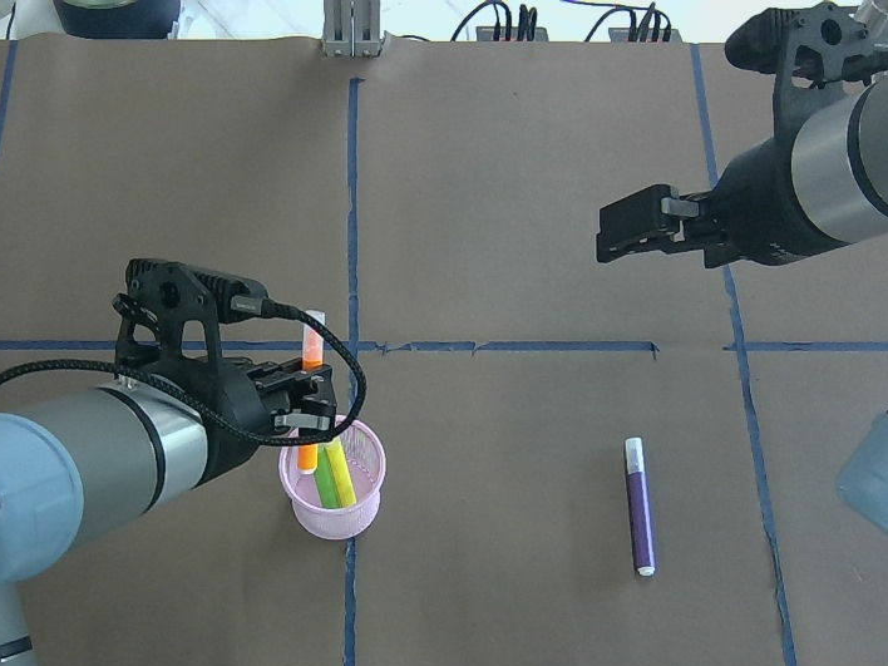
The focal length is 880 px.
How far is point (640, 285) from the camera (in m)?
0.93
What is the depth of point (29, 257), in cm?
93.2
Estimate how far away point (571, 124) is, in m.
1.00
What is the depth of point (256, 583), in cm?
81.3
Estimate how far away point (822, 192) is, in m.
0.46
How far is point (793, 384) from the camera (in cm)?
89.1
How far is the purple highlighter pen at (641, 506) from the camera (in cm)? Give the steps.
True size ≈ 13.6 cm
Edge pixels: (635, 436), (647, 576)
Size in the image = √((647 - 635)² + (576 - 436)²) = 141 px
Depth = focal length · true size / size in the image = 880 · 13.6 / 141 = 84.9 cm
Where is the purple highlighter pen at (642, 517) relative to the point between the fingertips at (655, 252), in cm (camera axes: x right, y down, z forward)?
4.5, 21.0, 17.5
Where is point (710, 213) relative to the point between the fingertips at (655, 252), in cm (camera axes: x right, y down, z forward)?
-0.4, 0.3, -11.7
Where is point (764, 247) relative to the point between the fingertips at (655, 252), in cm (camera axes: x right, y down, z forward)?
2.0, 2.8, -13.6
